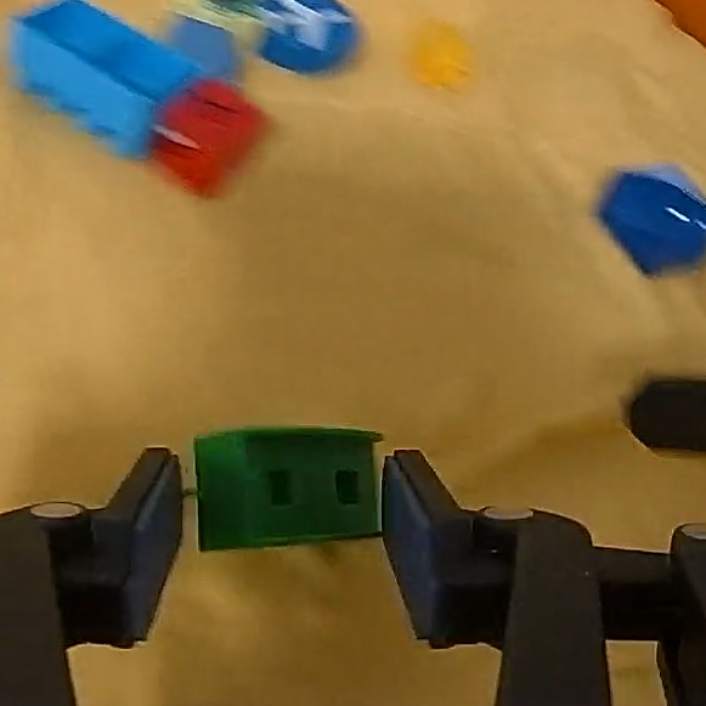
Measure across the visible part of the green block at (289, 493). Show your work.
Actual size ≈ 1.9 cm
Opposite edges: (286, 428), (293, 543)
Apparent size = √((293 − 286)² + (543 − 428)²) = 115 px
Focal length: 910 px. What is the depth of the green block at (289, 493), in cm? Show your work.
Depth = focal length × actual size ÷ apparent size = 910 × 1.9 ÷ 115 = 15.0 cm
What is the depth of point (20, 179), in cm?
21.4
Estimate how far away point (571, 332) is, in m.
0.238
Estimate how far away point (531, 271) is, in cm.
25.0
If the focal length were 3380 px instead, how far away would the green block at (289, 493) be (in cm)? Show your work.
Depth = focal length × actual size ÷ apparent size = 3380 × 1.9 ÷ 115 = 55.8 cm
